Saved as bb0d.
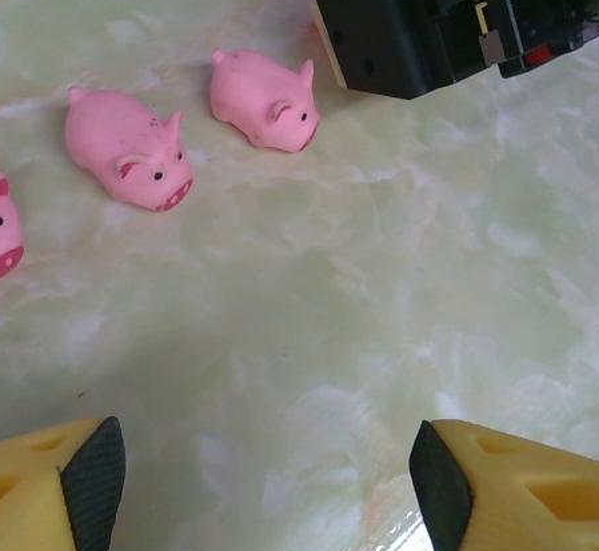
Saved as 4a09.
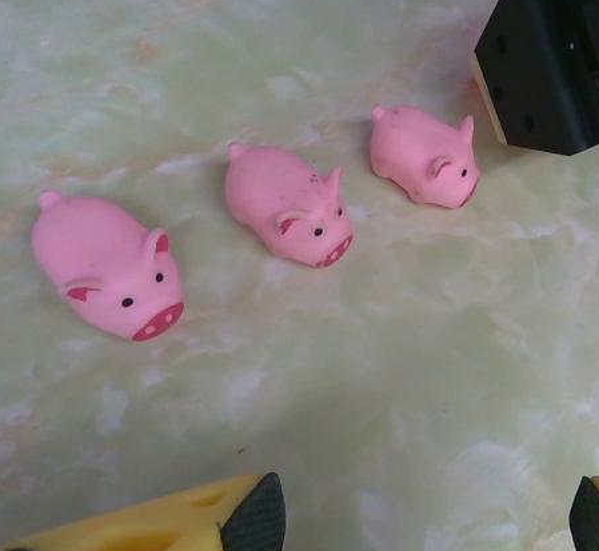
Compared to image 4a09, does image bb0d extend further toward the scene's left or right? Right.
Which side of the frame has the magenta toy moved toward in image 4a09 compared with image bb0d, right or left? Right.
